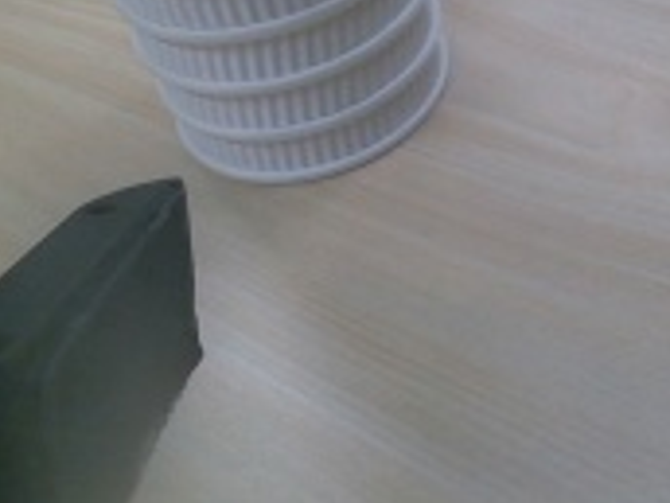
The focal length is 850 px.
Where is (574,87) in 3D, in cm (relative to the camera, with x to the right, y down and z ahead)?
(6.2, -4.2, 21.2)

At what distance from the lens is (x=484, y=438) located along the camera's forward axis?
0.159 metres

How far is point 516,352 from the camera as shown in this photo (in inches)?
6.62

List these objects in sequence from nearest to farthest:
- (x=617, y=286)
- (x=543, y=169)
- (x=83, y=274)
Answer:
(x=83, y=274), (x=617, y=286), (x=543, y=169)

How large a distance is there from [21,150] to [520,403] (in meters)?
0.163

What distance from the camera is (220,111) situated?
0.203 m

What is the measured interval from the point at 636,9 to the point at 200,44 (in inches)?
4.87

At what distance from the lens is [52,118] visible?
257 millimetres

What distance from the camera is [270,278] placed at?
19.7 cm

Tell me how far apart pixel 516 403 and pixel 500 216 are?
47mm

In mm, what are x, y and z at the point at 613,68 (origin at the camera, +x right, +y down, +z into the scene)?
(74, -48, 213)

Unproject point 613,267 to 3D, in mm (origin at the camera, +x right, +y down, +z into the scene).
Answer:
(59, 3, 175)

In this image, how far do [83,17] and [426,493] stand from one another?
209mm

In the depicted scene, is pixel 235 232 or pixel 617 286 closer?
pixel 617 286

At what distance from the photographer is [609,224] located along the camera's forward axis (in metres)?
0.182

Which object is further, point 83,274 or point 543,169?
point 543,169

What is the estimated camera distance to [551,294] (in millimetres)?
175

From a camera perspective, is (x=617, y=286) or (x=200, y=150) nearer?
(x=617, y=286)

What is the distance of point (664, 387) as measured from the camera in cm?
15.5

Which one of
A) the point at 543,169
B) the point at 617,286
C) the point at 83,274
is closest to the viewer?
the point at 83,274

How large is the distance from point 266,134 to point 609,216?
0.268 feet

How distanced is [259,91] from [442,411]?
0.266 feet

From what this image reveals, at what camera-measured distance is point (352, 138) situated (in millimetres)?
207
